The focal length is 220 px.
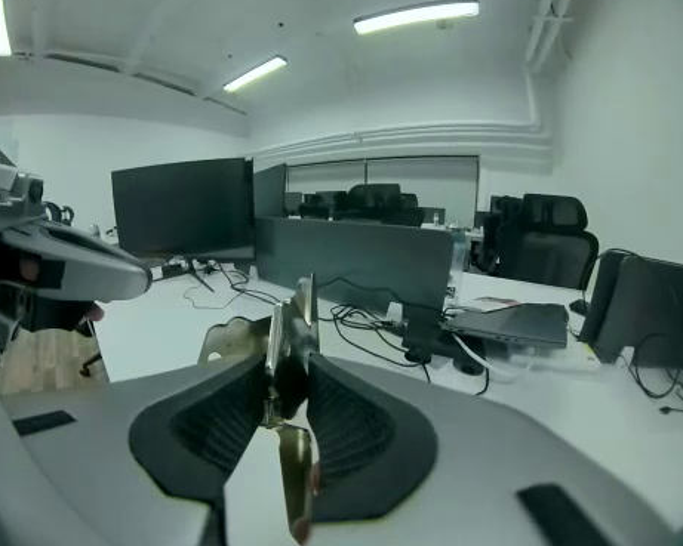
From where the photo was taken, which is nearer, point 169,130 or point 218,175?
point 218,175

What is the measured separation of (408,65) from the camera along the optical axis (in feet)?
8.112

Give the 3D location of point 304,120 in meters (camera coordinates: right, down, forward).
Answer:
(-0.573, -2.750, 3.435)

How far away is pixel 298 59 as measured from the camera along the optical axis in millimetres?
2496

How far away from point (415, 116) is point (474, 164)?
1118 millimetres

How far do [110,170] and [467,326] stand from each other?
13.667ft

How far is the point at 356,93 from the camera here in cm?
291.9

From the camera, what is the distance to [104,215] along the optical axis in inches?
79.26

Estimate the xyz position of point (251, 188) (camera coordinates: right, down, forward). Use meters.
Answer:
(-0.295, -0.281, 0.662)

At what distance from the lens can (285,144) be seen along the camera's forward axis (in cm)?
343.6

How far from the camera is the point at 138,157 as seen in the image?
227.0 cm

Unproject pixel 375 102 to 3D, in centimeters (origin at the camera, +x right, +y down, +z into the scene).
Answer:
(62.7, -253.9, 286.1)

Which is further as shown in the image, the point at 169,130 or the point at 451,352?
the point at 169,130

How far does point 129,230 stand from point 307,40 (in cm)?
341.0

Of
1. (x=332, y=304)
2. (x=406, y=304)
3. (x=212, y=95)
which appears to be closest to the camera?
(x=406, y=304)

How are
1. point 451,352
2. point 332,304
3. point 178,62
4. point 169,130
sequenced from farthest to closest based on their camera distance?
point 169,130
point 178,62
point 332,304
point 451,352

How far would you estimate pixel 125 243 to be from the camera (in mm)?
642

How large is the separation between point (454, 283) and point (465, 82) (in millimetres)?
3287

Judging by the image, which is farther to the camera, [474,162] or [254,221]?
[474,162]

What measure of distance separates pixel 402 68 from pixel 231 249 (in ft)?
11.982

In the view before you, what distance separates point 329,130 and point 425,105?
1.575 meters

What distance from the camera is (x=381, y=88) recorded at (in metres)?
2.744

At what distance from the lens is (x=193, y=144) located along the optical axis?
3.064 meters
